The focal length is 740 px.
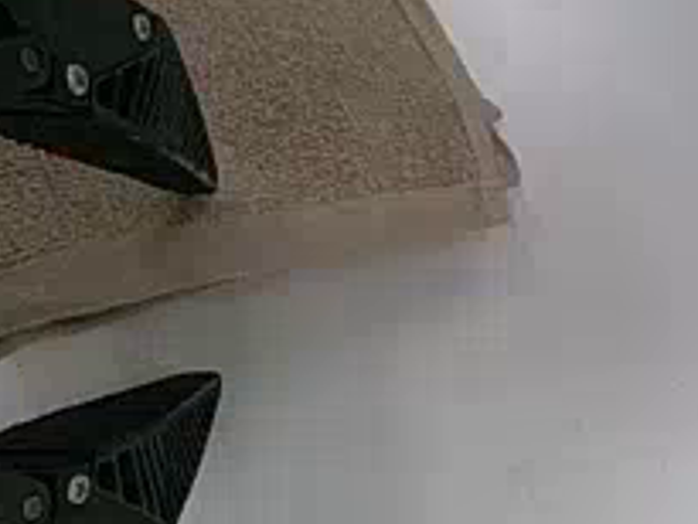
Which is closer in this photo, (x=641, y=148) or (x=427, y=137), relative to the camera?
(x=427, y=137)

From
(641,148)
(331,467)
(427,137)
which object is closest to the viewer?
(331,467)

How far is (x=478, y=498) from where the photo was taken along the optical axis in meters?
0.215

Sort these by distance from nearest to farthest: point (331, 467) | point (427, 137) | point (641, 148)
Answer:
point (331, 467) < point (427, 137) < point (641, 148)

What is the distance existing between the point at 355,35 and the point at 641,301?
0.442 ft

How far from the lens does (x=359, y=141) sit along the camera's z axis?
23.8 centimetres

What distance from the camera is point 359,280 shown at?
23.6 cm

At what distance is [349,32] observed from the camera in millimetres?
253

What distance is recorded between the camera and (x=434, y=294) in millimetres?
238

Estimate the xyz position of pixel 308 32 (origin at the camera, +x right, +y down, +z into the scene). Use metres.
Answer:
(-0.012, -0.076, 0.251)

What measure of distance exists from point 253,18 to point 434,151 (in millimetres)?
72

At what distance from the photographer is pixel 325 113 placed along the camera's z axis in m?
0.240

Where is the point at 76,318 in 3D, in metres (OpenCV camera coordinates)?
(-0.074, 0.016, 0.219)

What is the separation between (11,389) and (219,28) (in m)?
0.123

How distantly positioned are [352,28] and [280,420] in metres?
0.131

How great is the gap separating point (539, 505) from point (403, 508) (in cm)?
4.2

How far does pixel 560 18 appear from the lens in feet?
0.965

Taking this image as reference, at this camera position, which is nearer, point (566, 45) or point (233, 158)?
point (233, 158)

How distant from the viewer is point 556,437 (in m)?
0.226

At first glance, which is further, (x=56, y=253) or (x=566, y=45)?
(x=566, y=45)

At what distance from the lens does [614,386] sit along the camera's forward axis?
0.236 m

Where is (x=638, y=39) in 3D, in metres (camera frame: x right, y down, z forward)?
(0.122, -0.095, 0.298)

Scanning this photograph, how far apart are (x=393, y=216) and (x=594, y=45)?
12.7 cm
